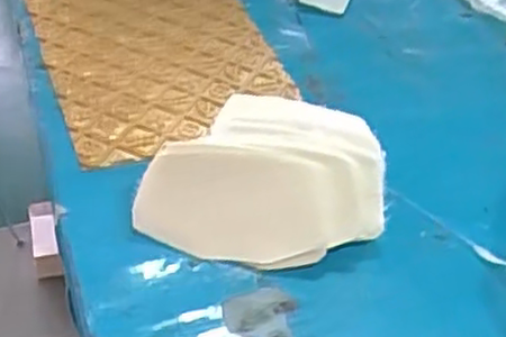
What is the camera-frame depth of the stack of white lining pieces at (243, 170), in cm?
43.9
